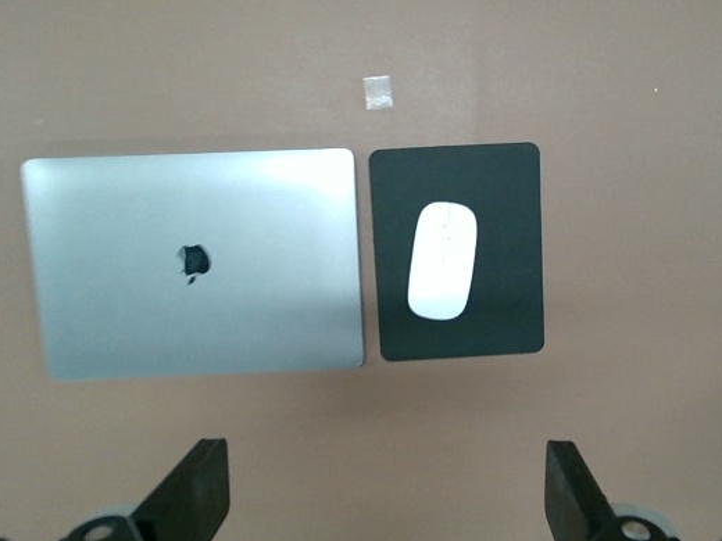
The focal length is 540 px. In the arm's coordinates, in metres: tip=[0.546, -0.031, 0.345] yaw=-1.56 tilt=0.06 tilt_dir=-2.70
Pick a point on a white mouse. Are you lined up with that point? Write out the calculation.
White mouse: pixel (443, 250)
Going straight down, the gripper lands at: (402, 263)
Gap right in the image ≈ 0.039 m
Gap up in the image ≈ 0.012 m
Image right, in the arm's axes = (cos(yaw), sin(yaw)) = (cos(-1.56), sin(-1.56)) = (0.011, -1.000)
Image up, in the arm's axes = (-sin(yaw), cos(yaw)) = (1.000, 0.011)
Move = gap right * image right + gap up * image up = 0.039 * (0.011, -1.000) + 0.012 * (1.000, 0.011) = (0.012, -0.039) m
Target = tip + move = (0.546, -0.031) + (0.012, -0.039) = (0.558, -0.070) m
Distance to move = sqrt(0.012^2 + (-0.039)^2) = 0.041 m
Lined up (within 0.02 m)? 0.041 >= 0.02, so no
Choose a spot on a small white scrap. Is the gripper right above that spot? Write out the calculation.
Small white scrap: pixel (379, 95)
Going straight down, the gripper lands at: (402, 263)
Gap right in the image ≈ -0.018 m
Gap up in the image ≈ 0.158 m
Image right, in the arm's axes = (cos(yaw), sin(yaw)) = (cos(-1.56), sin(-1.56)) = (0.011, -1.000)
Image up, in the arm's axes = (-sin(yaw), cos(yaw)) = (1.000, 0.011)
Move = gap right * image right + gap up * image up = -0.018 * (0.011, -1.000) + 0.158 * (1.000, 0.011) = (0.158, 0.020) m
Target = tip + move = (0.546, -0.031) + (0.158, 0.020) = (0.704, -0.011) m
Distance to move = sqrt(0.158^2 + 0.020^2) = 0.159 m
Lined up (within 0.02 m)? 0.159 >= 0.02, so no
